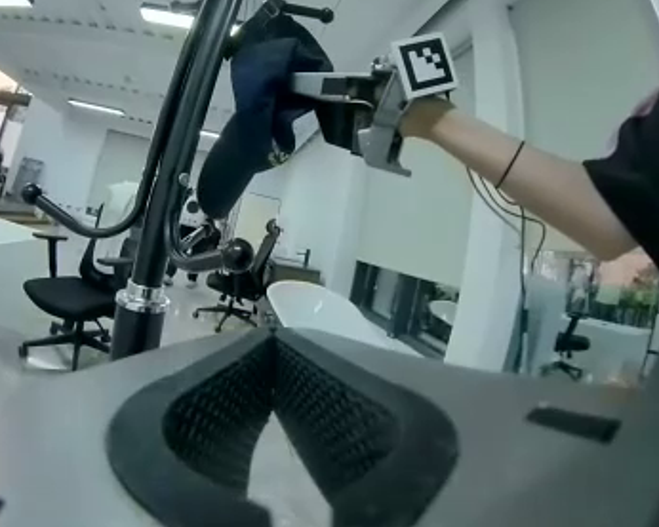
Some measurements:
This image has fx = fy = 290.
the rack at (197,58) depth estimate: 0.2 meters
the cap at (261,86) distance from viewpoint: 0.3 meters
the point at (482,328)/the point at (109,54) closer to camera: the point at (482,328)
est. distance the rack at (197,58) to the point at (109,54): 4.1 meters
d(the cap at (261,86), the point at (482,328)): 1.4 meters
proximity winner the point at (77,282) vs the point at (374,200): the point at (77,282)
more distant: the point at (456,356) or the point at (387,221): the point at (387,221)
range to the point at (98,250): 1.5 meters
